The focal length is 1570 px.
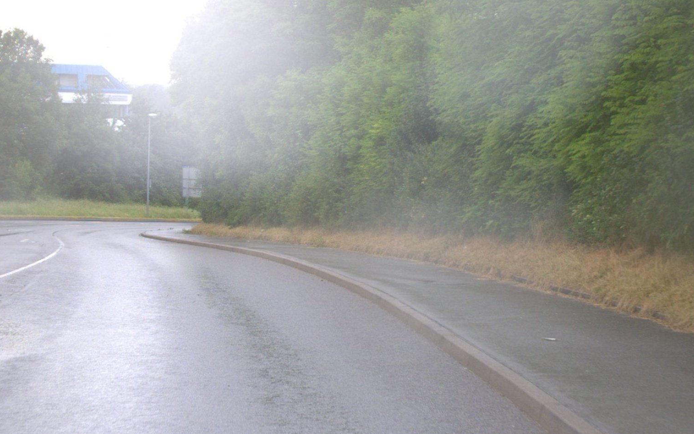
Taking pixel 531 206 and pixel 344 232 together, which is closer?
pixel 531 206

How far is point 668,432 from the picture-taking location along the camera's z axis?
887 cm

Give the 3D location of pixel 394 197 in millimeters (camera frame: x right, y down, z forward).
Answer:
(1153, -477, 38488)

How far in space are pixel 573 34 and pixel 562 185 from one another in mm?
2437

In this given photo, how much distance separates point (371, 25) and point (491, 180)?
97.6 ft

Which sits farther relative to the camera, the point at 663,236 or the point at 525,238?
the point at 525,238

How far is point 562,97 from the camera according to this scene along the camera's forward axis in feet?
81.5

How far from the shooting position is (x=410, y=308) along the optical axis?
1787 centimetres

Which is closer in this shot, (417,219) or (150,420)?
(150,420)

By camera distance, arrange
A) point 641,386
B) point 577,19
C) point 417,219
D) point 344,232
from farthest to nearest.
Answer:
point 344,232 > point 417,219 > point 577,19 > point 641,386

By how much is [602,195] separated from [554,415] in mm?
13748

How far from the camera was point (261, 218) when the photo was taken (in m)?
57.9

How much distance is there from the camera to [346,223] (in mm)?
44699

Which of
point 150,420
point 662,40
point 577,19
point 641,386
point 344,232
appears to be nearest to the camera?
point 150,420

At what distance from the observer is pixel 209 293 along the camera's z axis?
70.3 feet

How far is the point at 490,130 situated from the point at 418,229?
4555 millimetres

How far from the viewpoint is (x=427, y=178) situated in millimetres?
34064

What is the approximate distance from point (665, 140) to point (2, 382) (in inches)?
377

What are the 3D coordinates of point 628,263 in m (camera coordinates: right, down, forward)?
(3.55, 0.58, 19.89)

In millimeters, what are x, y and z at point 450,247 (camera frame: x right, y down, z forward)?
(1970, 582, 29986)

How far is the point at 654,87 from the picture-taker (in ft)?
66.3

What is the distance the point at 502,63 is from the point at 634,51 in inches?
296

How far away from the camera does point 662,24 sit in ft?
66.1
